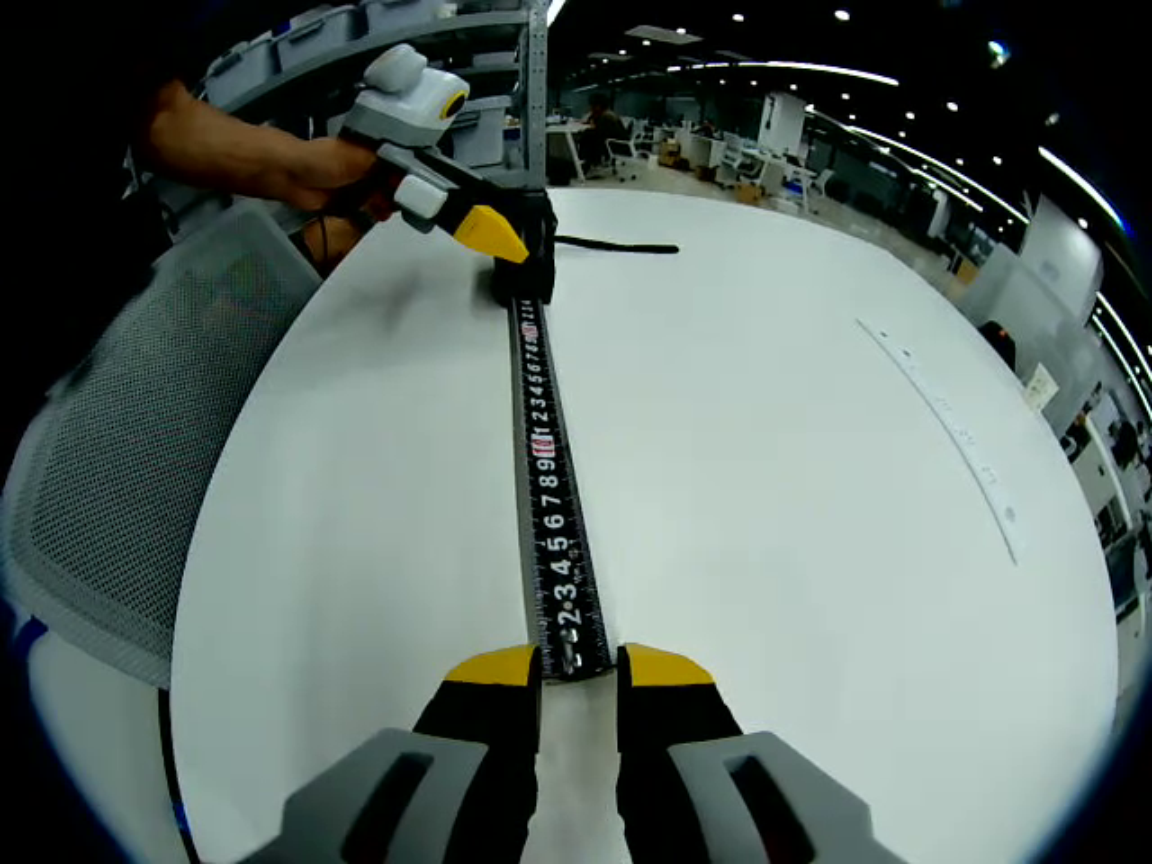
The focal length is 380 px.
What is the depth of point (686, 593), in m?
0.148
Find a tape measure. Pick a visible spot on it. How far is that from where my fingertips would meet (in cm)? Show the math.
Where the fingertips would meet: at (593, 631), depth ≈ 12.5 cm
Tape measure: at (553, 539), depth ≈ 14.9 cm
Forward = object depth - fingertip depth = 14.9 - 12.5 = 2.4 cm
Right of the fingertips ≈ -1.5 cm
Down from the fingertips ≈ -2.9 cm
Distance = sqrt(forward^2 + right^2 + down^2) = sqrt(2.4^2 + (-1.5)^2 + (-2.9)^2) = 4.1 cm
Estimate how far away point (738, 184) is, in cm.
311.5
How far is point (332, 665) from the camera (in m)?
0.116
